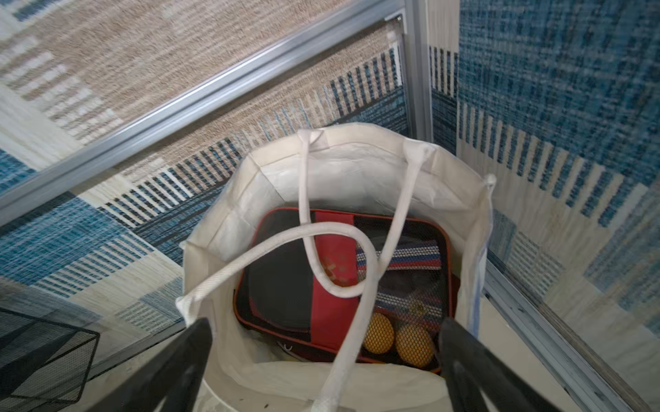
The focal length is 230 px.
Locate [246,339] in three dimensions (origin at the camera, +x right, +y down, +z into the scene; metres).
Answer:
(-0.100, 0.160, 0.293)

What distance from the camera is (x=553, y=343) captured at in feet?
1.15

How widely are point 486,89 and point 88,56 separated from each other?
480 mm

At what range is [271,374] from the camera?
228mm

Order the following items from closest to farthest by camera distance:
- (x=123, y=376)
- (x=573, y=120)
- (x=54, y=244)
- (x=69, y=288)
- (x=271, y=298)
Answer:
(x=573, y=120)
(x=271, y=298)
(x=54, y=244)
(x=69, y=288)
(x=123, y=376)

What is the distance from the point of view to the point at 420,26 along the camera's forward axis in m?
0.34

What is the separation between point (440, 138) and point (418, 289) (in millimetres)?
279

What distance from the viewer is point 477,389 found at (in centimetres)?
7.3

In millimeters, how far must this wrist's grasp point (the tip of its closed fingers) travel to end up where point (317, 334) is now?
199

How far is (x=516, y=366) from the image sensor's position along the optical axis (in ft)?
1.04

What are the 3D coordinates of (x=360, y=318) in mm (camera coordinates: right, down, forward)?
(29, 91, 197)

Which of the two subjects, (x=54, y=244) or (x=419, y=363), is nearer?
(x=419, y=363)

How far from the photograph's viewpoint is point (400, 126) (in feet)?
1.54

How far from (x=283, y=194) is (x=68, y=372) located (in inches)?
22.86

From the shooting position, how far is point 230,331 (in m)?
0.28

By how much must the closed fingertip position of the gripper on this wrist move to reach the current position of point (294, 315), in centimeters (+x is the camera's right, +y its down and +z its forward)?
(-4.0, 7.9, 19.3)

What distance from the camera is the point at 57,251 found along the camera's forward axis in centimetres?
40.8

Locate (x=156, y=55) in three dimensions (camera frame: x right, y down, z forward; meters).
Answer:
(-0.214, -0.174, 0.291)

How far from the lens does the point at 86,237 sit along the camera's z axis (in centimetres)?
40.8

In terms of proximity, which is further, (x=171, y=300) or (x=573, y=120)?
(x=171, y=300)

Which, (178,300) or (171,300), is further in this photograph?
(171,300)

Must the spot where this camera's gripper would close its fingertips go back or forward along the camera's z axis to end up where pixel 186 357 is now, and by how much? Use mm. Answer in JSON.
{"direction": "back", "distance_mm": 19}

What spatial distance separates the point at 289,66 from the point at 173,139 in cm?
20.9

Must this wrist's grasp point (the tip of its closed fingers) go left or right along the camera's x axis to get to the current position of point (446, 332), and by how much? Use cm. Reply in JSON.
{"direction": "right", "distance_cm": 4.6}

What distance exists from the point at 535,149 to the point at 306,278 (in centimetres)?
30.4

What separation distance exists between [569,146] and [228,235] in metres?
0.40

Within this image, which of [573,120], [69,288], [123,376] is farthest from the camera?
[123,376]
